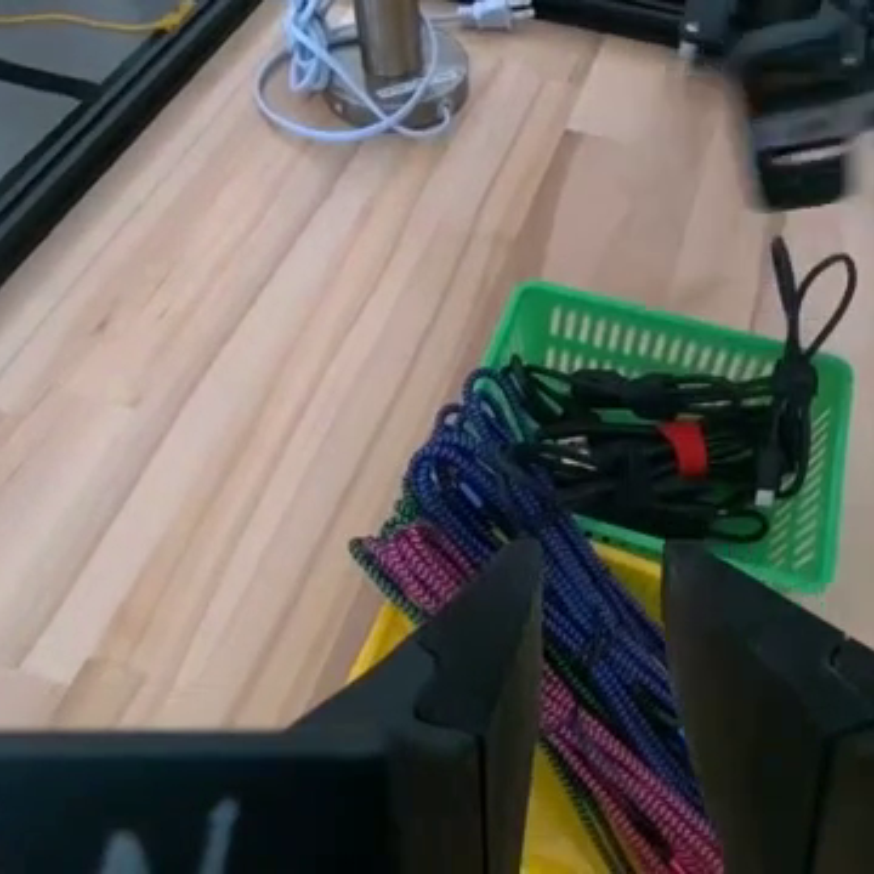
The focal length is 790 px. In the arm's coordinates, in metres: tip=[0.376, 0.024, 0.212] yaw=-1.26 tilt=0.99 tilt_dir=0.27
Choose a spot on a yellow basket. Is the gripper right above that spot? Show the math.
Yellow basket: pixel (554, 814)
Spot straight below the gripper: (534, 854)
Error right in the image: about 0.006 m
Error up in the image: about 0.010 m
Image right, in the arm's axes = (cos(yaw), sin(yaw)) = (cos(-1.26), sin(-1.26)) = (0.306, -0.952)
Image up, in the arm's axes = (-sin(yaw), cos(yaw)) = (0.952, 0.306)
Move = error right * image right + error up * image up = 0.006 * (0.306, -0.952) + 0.010 * (0.952, 0.306) = (0.011, -0.003) m
New position = tip + move = (0.376, 0.024) + (0.011, -0.003) = (0.387, 0.021) m
Distance to move = sqrt(0.011^2 + (-0.003)^2) = 0.011 m
Lined up (within 0.02 m)? 0.011 < 0.02, so yes
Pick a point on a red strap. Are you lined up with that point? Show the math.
Red strap: pixel (683, 433)
Spot straight below the gripper: (534, 854)
Error right in the image: about 0.060 m
Error up in the image: about 0.151 m
Image right, in the arm's axes = (cos(yaw), sin(yaw)) = (cos(-1.26), sin(-1.26)) = (0.306, -0.952)
Image up, in the arm's axes = (-sin(yaw), cos(yaw)) = (0.952, 0.306)
Move = error right * image right + error up * image up = 0.060 * (0.306, -0.952) + 0.151 * (0.952, 0.306) = (0.162, -0.011) m
New position = tip + move = (0.376, 0.024) + (0.162, -0.011) = (0.538, 0.013) m
Distance to move = sqrt(0.162^2 + (-0.011)^2) = 0.162 m
Lined up (within 0.02 m)? 0.162 >= 0.02, so no
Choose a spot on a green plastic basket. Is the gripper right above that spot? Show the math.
Green plastic basket: pixel (569, 328)
Spot straight below the gripper: (534, 854)
Error right in the image: about 0.014 m
Error up in the image: about 0.212 m
Image right, in the arm's axes = (cos(yaw), sin(yaw)) = (cos(-1.26), sin(-1.26)) = (0.306, -0.952)
Image up, in the arm's axes = (-sin(yaw), cos(yaw)) = (0.952, 0.306)
Move = error right * image right + error up * image up = 0.014 * (0.306, -0.952) + 0.212 * (0.952, 0.306) = (0.206, 0.052) m
New position = tip + move = (0.376, 0.024) + (0.206, 0.052) = (0.582, 0.076) m
Distance to move = sqrt(0.206^2 + 0.052^2) = 0.212 m
Lined up (within 0.02 m)? 0.212 >= 0.02, so no
